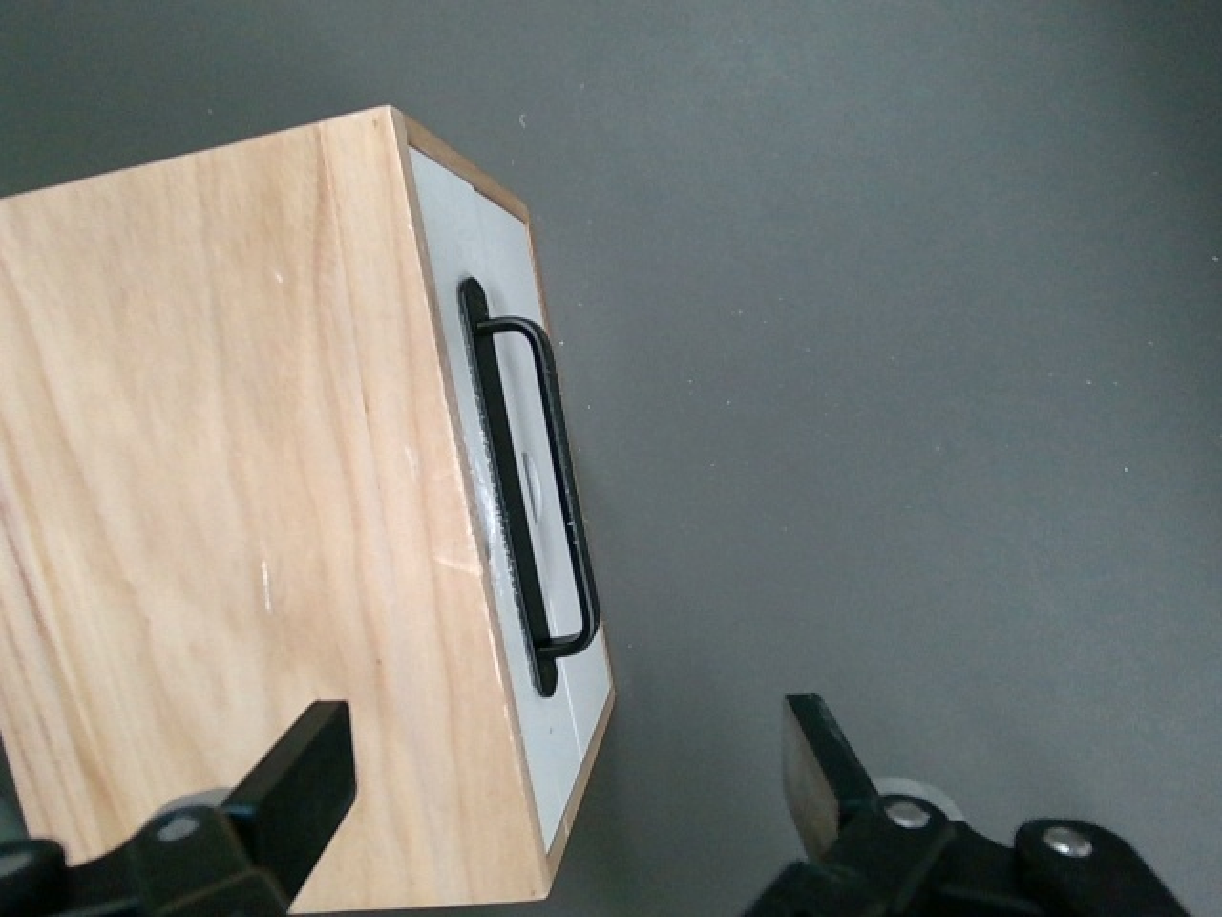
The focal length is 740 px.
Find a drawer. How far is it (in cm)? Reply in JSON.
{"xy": [270, 507], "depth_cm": 31.9}
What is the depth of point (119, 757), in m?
0.350
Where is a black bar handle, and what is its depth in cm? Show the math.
Position in the image: (482, 325)
Edge pixels: (505, 317), (570, 656)
Size in pixels = √((570 - 505)² + (656 - 317)²) = 345 px
True size ≈ 16.7 cm
Depth = focal length × true size / size in pixels = 740 × 16.7 / 345 = 35.8 cm
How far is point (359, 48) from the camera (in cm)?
49.6
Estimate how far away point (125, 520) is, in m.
0.330
